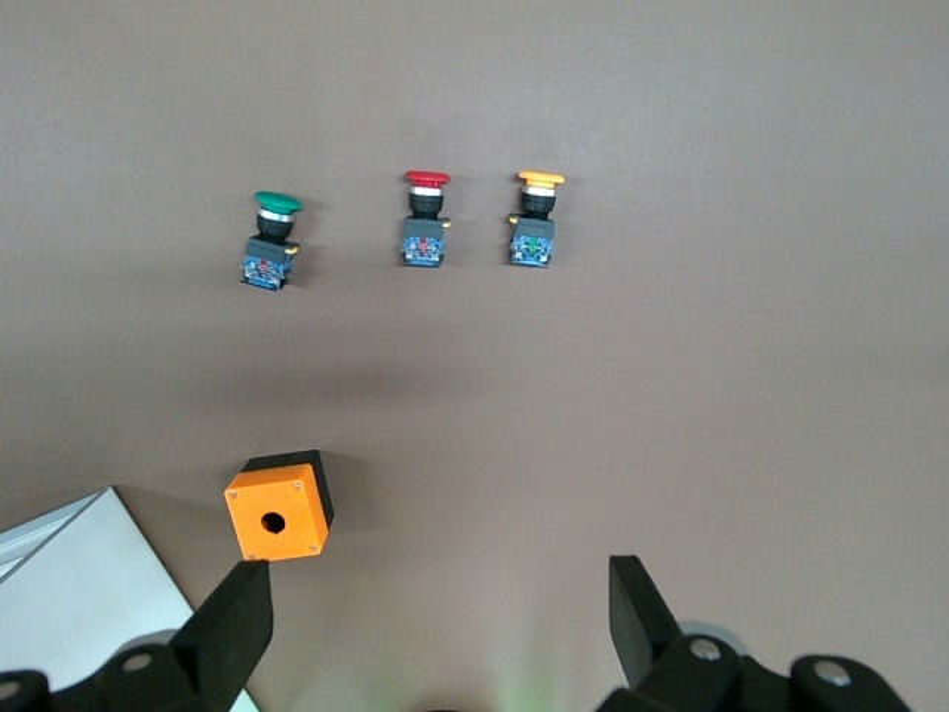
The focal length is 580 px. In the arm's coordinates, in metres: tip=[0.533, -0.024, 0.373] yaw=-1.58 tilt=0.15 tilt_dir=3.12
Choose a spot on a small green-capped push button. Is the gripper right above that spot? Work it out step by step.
Small green-capped push button: pixel (282, 203)
Where the gripper would land: (462, 316)
Error right in the image ≈ -0.145 m
Error up in the image ≈ 0.101 m
Image right, in the arm's axes = (cos(yaw), sin(yaw)) = (cos(-1.58), sin(-1.58)) = (-0.009, -1.000)
Image up, in the arm's axes = (-sin(yaw), cos(yaw)) = (1.000, -0.009)
Move = error right · image right + error up · image up = -0.145 · (-0.009, -1.000) + 0.101 · (1.000, -0.009) = (0.102, 0.144) m
Target = tip + move = (0.533, -0.024) + (0.102, 0.144) = (0.635, 0.120) m
Length of the move = √(0.102² + 0.144²) = 0.176 m
Lined up (within 0.02 m)? 0.176 ≥ 0.02, so no
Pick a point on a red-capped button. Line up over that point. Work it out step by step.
Red-capped button: pixel (423, 178)
Where the gripper would land: (462, 316)
Error right in the image ≈ -0.030 m
Error up in the image ≈ 0.120 m
Image right, in the arm's axes = (cos(yaw), sin(yaw)) = (cos(-1.58), sin(-1.58)) = (-0.009, -1.000)
Image up, in the arm's axes = (-sin(yaw), cos(yaw)) = (1.000, -0.009)
Move = error right · image right + error up · image up = -0.030 · (-0.009, -1.000) + 0.120 · (1.000, -0.009) = (0.120, 0.029) m
Target = tip + move = (0.533, -0.024) + (0.120, 0.029) = (0.653, 0.005) m
Length of the move = √(0.120² + 0.029²) = 0.123 m
Lined up before moving (within 0.02 m)? 0.123 ≥ 0.02, so no
